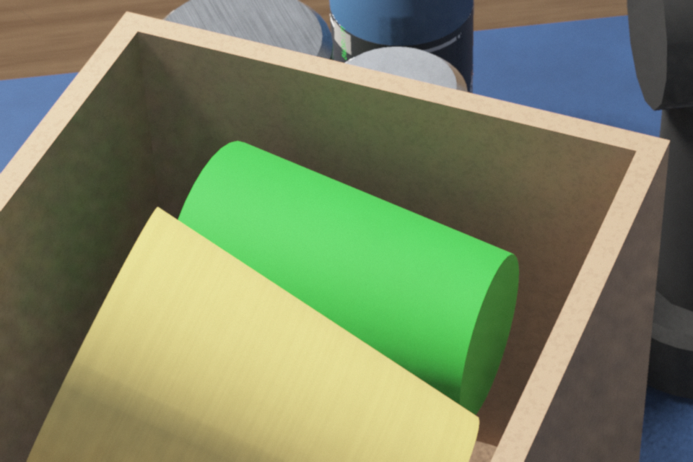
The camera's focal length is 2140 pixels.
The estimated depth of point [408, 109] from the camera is 730 mm.
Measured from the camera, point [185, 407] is 592 mm away.
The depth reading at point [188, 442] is 594 mm.
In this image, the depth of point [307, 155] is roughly 764 mm.
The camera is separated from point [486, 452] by 829 mm.
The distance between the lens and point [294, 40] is 846 mm.
